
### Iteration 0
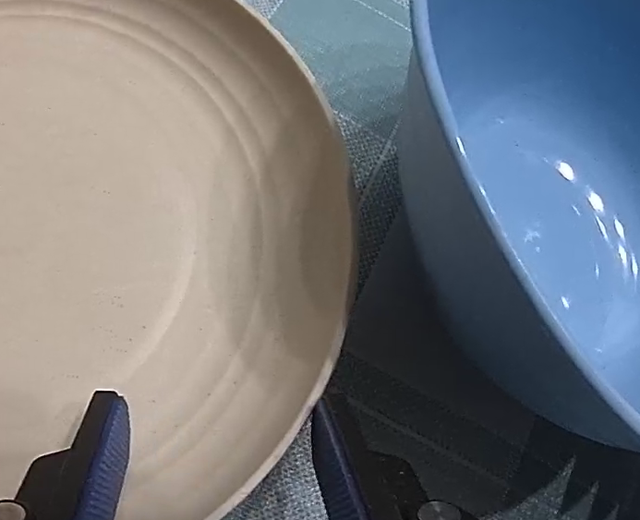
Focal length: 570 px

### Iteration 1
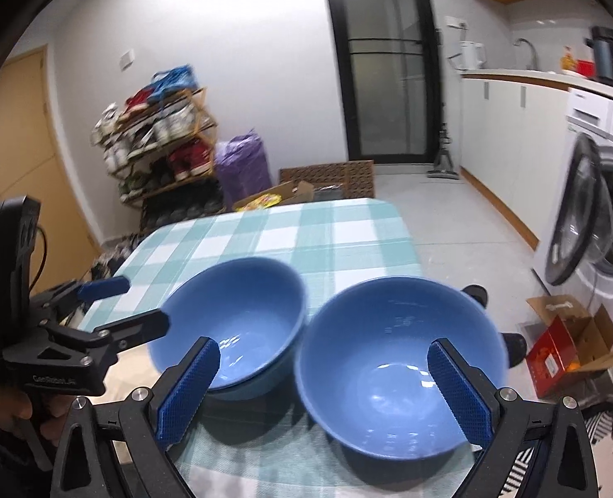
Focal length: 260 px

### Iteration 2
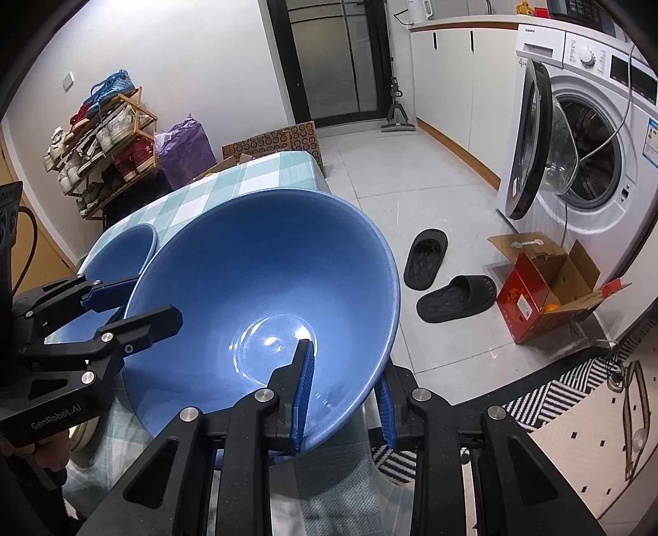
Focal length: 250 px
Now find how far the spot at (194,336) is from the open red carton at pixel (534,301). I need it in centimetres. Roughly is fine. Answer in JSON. {"answer_cm": 67}
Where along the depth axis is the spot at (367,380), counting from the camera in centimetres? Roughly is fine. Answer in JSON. {"answer_cm": 9}
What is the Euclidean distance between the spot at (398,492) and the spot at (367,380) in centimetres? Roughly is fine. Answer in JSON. {"answer_cm": 26}
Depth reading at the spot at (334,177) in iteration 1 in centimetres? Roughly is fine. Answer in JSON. {"answer_cm": 128}
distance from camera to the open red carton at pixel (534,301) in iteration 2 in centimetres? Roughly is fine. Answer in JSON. {"answer_cm": 48}
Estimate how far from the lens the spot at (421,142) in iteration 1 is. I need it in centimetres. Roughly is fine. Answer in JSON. {"answer_cm": 176}
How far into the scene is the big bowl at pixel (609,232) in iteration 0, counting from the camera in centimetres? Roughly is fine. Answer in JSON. {"answer_cm": 20}
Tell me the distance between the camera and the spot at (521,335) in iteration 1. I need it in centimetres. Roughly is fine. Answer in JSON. {"answer_cm": 60}
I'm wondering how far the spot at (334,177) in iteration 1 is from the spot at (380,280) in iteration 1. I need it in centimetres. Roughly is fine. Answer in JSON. {"answer_cm": 111}
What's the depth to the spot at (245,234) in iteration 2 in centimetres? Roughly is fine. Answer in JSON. {"answer_cm": 18}
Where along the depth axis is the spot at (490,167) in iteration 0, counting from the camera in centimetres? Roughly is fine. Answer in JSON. {"answer_cm": 19}
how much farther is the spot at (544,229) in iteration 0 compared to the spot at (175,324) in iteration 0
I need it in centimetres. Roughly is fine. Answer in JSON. {"answer_cm": 5}
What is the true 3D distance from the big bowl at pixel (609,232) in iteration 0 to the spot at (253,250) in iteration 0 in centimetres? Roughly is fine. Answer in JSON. {"answer_cm": 14}
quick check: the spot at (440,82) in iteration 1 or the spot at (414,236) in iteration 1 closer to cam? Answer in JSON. {"answer": "spot at (414,236) in iteration 1"}
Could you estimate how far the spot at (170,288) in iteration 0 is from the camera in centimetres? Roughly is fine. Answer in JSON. {"answer_cm": 15}
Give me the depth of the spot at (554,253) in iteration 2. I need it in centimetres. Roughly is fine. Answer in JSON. {"answer_cm": 57}
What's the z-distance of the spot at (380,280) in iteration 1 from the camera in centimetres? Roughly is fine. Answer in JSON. {"answer_cm": 24}
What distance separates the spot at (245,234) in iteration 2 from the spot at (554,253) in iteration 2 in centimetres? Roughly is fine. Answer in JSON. {"answer_cm": 84}
